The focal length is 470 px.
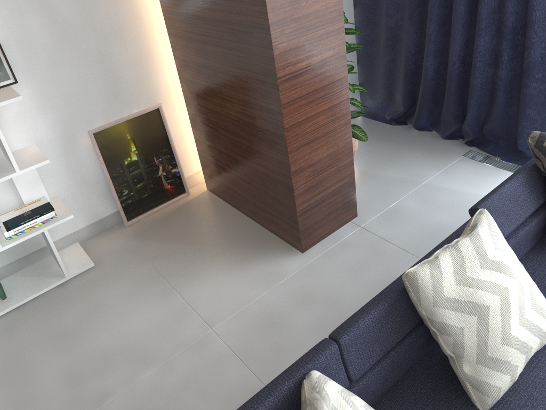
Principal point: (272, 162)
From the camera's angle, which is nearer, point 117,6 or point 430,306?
point 430,306

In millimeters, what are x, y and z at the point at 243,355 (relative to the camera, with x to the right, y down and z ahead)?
(-131, 866, 2123)

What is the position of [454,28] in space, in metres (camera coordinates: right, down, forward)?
(1.20, -0.89, 3.11)

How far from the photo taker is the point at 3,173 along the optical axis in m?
2.40

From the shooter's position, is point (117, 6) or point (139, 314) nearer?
point (139, 314)

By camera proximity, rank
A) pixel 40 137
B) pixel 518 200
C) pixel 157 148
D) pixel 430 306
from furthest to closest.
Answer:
1. pixel 157 148
2. pixel 40 137
3. pixel 518 200
4. pixel 430 306

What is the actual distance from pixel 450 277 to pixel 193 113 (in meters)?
2.03

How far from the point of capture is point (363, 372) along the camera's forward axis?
4.75 feet

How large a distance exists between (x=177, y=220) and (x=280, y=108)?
50.7 inches

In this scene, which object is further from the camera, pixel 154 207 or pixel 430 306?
pixel 154 207

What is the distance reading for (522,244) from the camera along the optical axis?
1943 mm

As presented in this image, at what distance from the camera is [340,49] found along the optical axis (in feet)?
7.74

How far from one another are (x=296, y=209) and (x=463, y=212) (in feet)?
3.40

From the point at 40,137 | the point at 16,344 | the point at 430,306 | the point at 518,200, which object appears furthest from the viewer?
the point at 40,137

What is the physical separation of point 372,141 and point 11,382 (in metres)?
2.77

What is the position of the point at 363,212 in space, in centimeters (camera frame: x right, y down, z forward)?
(56, 30, 292)

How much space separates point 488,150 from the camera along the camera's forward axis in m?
3.28

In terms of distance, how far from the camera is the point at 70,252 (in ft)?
9.67

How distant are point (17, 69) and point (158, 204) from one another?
122cm

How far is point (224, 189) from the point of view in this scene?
3.17 metres

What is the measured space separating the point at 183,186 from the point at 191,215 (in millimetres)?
280

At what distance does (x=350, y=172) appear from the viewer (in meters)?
2.71

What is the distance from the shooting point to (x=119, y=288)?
264 cm
